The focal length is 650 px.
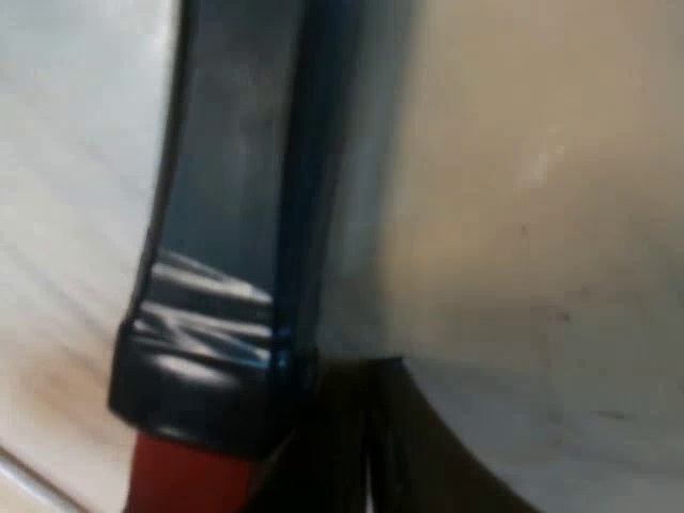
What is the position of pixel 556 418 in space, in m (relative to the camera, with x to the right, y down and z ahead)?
(0.036, 0.026, 0.116)

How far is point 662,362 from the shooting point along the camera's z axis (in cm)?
10.9

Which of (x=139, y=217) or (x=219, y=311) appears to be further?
(x=139, y=217)

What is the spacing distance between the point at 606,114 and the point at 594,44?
0.010 meters

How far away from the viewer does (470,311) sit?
10.9cm

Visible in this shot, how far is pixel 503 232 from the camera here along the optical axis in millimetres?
103

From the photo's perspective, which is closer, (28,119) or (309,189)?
(309,189)

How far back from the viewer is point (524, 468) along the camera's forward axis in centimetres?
12.1

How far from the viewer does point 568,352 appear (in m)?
0.110

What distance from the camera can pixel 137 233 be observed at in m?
0.110

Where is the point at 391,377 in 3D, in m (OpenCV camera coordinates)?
(0.006, 0.017, 0.104)

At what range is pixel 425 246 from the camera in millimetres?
106

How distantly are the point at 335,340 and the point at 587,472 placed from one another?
0.052m

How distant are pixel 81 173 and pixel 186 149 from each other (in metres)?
0.033

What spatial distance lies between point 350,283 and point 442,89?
0.035 metres

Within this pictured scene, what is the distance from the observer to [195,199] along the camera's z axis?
0.085 meters

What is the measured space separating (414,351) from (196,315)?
41 millimetres

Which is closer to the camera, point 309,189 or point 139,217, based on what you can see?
point 309,189

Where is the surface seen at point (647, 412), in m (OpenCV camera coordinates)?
(0.051, 0.025, 0.113)

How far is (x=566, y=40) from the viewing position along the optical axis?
0.299 ft
